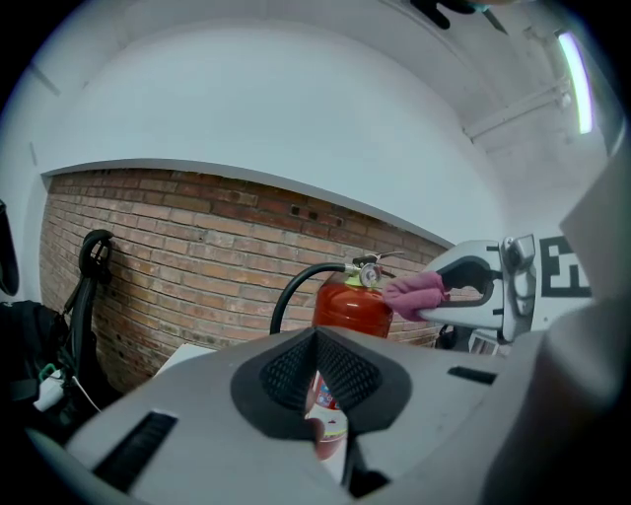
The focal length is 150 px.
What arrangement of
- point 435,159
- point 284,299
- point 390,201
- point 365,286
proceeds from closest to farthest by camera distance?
point 284,299, point 365,286, point 390,201, point 435,159

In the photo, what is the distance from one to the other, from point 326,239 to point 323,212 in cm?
11.4

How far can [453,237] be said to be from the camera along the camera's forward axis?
0.670 meters

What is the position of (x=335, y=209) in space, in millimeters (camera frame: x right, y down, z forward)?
(90, -192, 632)

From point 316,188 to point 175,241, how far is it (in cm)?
57.6

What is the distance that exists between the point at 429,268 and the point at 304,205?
0.524 meters

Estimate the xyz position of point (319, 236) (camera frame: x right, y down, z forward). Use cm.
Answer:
(2.0, -7.2, 61.4)

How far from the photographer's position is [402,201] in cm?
55.3

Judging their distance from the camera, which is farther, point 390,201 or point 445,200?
point 445,200

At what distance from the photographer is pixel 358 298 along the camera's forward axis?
197 mm

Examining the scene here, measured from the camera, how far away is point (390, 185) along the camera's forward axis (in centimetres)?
53.4

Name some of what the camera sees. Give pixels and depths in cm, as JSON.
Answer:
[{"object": "cloth", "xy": [413, 293], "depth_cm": 14.2}]

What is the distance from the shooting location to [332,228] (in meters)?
0.629

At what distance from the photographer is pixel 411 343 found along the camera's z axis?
2.546 feet

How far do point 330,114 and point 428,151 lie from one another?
22.95 inches

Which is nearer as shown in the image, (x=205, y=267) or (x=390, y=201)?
(x=205, y=267)

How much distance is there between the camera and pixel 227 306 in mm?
512

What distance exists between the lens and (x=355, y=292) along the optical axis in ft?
0.676
